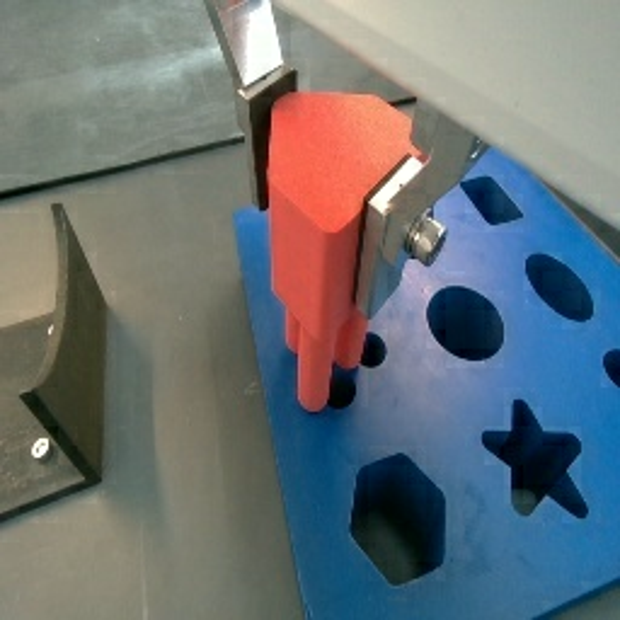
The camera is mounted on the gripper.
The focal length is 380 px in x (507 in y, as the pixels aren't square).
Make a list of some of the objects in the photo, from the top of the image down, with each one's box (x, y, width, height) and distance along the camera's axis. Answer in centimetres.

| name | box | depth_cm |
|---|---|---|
| blue shape sorting board | [235, 150, 385, 470] | 20.2 |
| black plastic bracket | [0, 203, 107, 318] | 19.7 |

